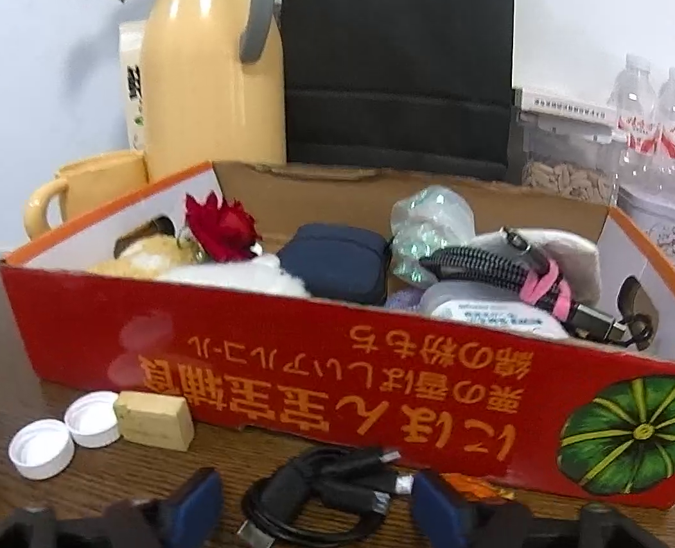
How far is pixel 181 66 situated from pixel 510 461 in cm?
39.1

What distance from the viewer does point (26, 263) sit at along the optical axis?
20.9 centimetres

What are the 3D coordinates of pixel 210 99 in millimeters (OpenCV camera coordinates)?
(-107, -157, 391)

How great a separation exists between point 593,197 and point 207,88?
1.263 feet

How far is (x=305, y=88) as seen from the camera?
0.51m

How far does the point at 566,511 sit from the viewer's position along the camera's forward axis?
0.497ft

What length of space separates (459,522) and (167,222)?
295 mm

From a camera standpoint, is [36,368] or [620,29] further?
[620,29]

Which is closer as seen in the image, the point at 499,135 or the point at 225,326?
the point at 225,326

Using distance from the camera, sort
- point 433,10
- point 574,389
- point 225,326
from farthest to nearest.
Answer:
point 433,10 → point 225,326 → point 574,389

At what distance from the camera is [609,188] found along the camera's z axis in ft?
1.43

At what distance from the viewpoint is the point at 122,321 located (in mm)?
180

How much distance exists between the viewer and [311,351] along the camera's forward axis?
0.525 feet

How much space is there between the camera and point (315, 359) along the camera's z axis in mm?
161

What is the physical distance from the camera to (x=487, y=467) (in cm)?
16.1

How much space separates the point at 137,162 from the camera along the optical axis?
43.1 centimetres

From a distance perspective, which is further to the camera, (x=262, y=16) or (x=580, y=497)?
(x=262, y=16)

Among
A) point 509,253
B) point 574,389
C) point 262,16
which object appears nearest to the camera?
point 574,389

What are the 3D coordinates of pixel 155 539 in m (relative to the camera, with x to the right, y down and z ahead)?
(-0.032, 0.045, 0.069)

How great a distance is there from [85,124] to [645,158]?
2.762ft

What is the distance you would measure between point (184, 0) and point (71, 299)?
1.045 ft

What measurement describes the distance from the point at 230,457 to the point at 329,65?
1.457 ft

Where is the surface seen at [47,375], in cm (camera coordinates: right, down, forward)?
(-15.6, 4.8, 21.8)
